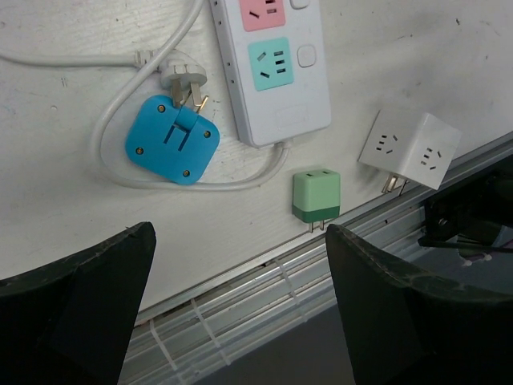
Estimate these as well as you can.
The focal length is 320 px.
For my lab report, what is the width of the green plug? About 46 mm.
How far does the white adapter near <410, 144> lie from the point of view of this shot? About 278 mm.
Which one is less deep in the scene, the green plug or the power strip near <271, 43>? The power strip.
